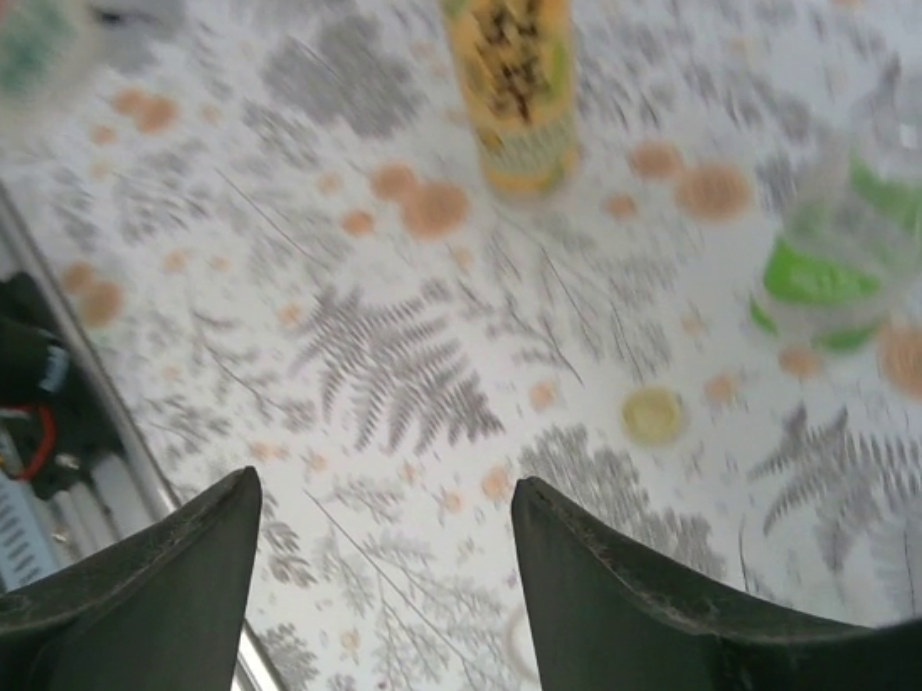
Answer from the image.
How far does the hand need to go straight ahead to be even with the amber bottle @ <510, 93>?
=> About 25.9 centimetres.
